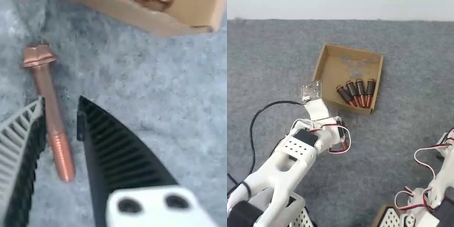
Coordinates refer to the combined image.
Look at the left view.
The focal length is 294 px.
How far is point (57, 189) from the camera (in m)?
0.149
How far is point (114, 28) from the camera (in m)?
0.148
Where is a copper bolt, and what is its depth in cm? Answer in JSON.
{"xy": [46, 87], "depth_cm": 13.7}
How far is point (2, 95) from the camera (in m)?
0.136
